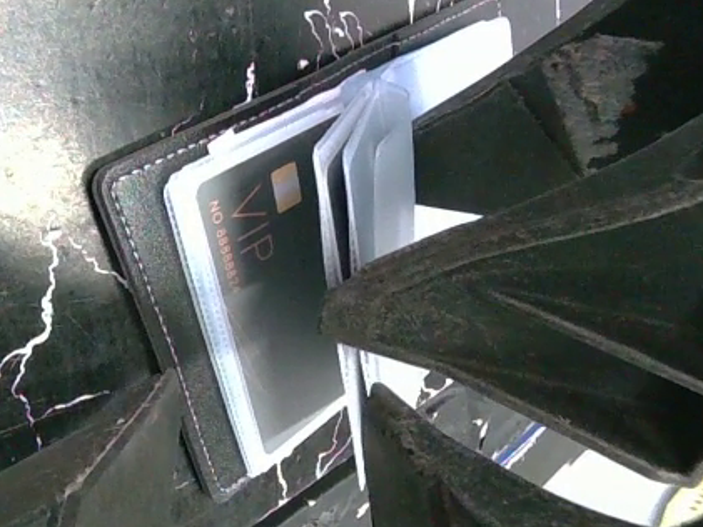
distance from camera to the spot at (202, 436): 172 mm.
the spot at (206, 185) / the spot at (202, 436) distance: 69 mm.
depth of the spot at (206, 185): 151 mm.
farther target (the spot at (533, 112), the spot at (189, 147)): The spot at (533, 112).
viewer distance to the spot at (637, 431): 134 mm.
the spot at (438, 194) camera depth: 192 mm.
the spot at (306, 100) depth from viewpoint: 170 mm.
